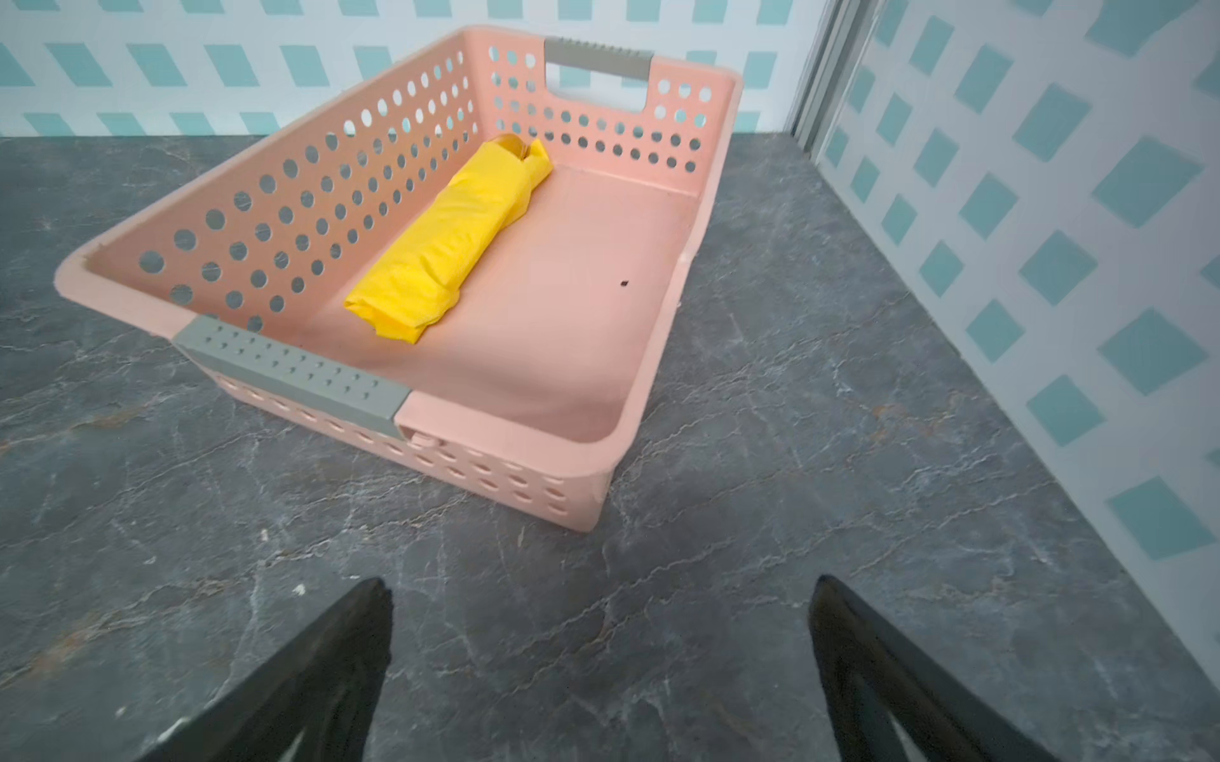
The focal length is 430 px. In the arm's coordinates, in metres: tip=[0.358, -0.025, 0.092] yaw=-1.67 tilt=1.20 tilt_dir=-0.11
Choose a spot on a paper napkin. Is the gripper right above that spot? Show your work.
Paper napkin: pixel (448, 243)
Where the gripper would land: (585, 673)
Error right in the image ≈ -0.085 m
Error up in the image ≈ 0.196 m
Image right, in the arm's axes = (cos(yaw), sin(yaw)) = (cos(-1.67), sin(-1.67)) = (-0.099, -0.995)
Image up, in the arm's axes = (-sin(yaw), cos(yaw)) = (0.995, -0.099)
Move = error right × image right + error up × image up = -0.085 × (-0.099, -0.995) + 0.196 × (0.995, -0.099) = (0.203, 0.065) m
Goal = tip + move = (0.358, -0.025) + (0.203, 0.065) = (0.561, 0.040) m
Length of the move = √(0.203² + 0.065²) = 0.213 m
Lined up (within 0.02 m)? 0.213 ≥ 0.02, so no
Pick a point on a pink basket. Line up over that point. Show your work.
Pink basket: pixel (297, 197)
Where the gripper would land: (585, 673)
Error right in the image ≈ -0.154 m
Error up in the image ≈ 0.185 m
Image right, in the arm's axes = (cos(yaw), sin(yaw)) = (cos(-1.67), sin(-1.67)) = (-0.099, -0.995)
Image up, in the arm's axes = (-sin(yaw), cos(yaw)) = (0.995, -0.099)
Move = error right × image right + error up × image up = -0.154 × (-0.099, -0.995) + 0.185 × (0.995, -0.099) = (0.199, 0.135) m
Goal = tip + move = (0.358, -0.025) + (0.199, 0.135) = (0.557, 0.110) m
Length of the move = √(0.199² + 0.135²) = 0.240 m
Lined up before the move (within 0.02 m)? 0.240 ≥ 0.02, so no
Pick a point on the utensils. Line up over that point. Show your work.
Utensils: pixel (512, 140)
Where the gripper would land: (585, 673)
Error right in the image ≈ -0.062 m
Error up in the image ≈ 0.316 m
Image right, in the arm's axes = (cos(yaw), sin(yaw)) = (cos(-1.67), sin(-1.67)) = (-0.099, -0.995)
Image up, in the arm's axes = (-sin(yaw), cos(yaw)) = (0.995, -0.099)
Move = error right × image right + error up × image up = -0.062 × (-0.099, -0.995) + 0.316 × (0.995, -0.099) = (0.321, 0.030) m
Goal = tip + move = (0.358, -0.025) + (0.321, 0.030) = (0.679, 0.005) m
Length of the move = √(0.321² + 0.030²) = 0.322 m
Lined up before the move (within 0.02 m)? 0.322 ≥ 0.02, so no
